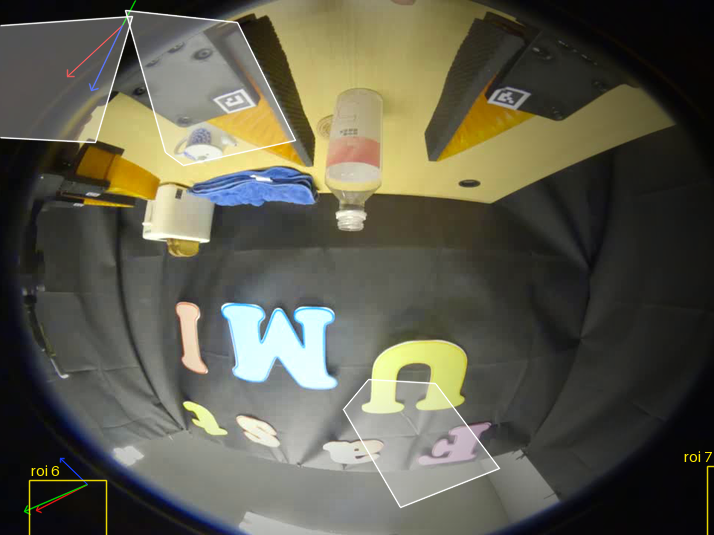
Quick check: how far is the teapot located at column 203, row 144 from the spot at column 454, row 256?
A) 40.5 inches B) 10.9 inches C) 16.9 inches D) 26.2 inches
D) 26.2 inches
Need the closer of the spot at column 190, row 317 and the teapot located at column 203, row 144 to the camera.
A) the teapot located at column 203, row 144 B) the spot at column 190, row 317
A) the teapot located at column 203, row 144
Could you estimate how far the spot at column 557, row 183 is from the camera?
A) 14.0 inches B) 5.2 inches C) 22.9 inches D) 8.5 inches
C) 22.9 inches
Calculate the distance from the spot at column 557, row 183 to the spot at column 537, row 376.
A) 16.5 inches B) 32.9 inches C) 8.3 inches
B) 32.9 inches
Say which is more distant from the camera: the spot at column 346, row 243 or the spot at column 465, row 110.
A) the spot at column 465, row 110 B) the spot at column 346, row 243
B) the spot at column 346, row 243
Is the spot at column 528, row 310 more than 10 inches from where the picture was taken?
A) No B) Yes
B) Yes
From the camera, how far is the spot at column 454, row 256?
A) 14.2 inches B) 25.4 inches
B) 25.4 inches
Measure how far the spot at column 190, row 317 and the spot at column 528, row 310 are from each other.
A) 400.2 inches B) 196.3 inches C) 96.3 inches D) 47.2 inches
D) 47.2 inches
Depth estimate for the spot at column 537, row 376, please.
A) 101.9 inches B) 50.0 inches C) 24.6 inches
C) 24.6 inches
